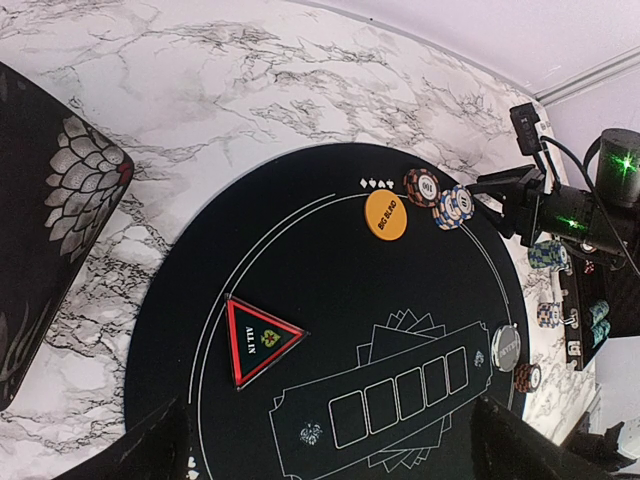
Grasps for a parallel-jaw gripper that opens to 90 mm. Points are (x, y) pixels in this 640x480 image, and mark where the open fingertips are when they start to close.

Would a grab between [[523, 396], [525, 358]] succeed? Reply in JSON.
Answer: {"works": true}

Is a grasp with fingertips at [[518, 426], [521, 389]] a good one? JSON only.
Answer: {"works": false, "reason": "finger_hits_object"}

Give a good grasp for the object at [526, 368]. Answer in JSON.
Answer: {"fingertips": [[515, 404], [532, 352]]}

